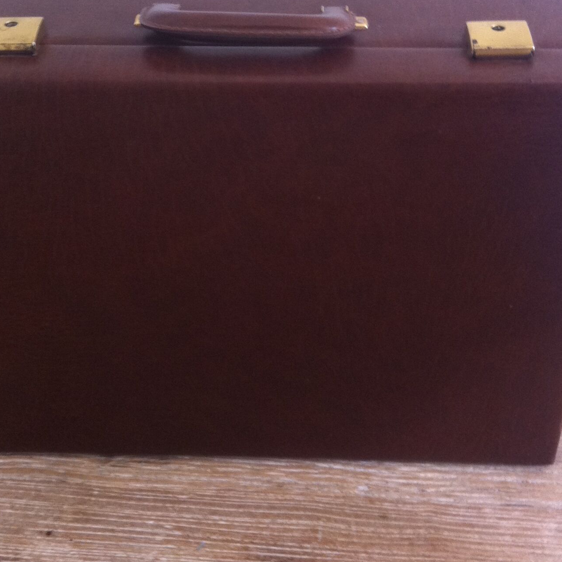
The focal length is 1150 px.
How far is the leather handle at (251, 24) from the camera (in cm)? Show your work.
Edges: (133, 23), (367, 27)
Physical span: about 14.4 cm
Apparent span = sqrt((367 - 133)^2 + (27 - 23)^2) = 234 px
Depth = focal length * physical span / apparent span = 1150 * 14.4 / 234 = 70.8 cm
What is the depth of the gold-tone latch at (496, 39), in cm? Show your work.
Edges: (468, 39), (532, 38)
Physical span: about 3.9 cm
Apparent span = sqrt((532 - 468)^2 + (39 - 38)^2) = 64 px
Depth = focal length * physical span / apparent span = 1150 * 3.9 / 64 = 70.1 cm
